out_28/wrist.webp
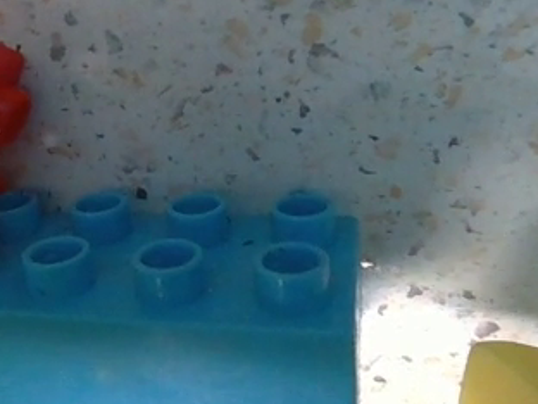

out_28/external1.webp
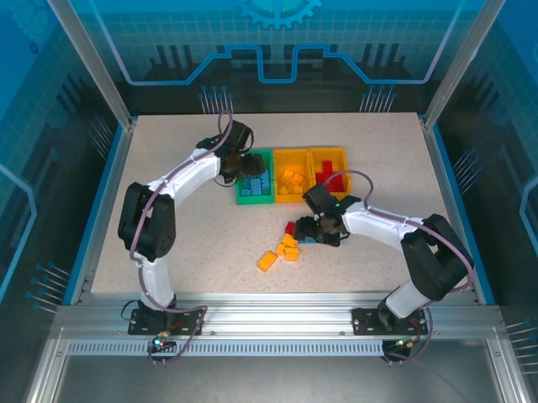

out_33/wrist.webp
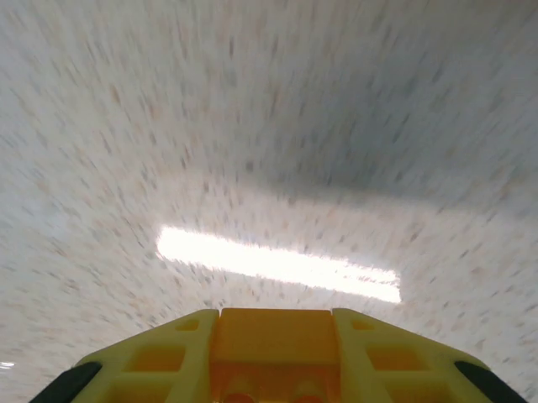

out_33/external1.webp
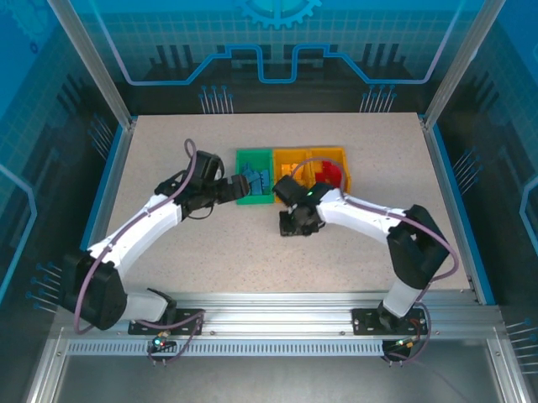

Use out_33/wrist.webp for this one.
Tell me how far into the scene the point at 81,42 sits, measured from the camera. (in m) around 0.142 metres
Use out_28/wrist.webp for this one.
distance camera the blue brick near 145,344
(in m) around 0.085 metres
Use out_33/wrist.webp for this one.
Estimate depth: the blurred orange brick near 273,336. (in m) around 0.080 metres
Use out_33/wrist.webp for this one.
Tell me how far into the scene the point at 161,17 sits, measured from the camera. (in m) around 0.134 metres
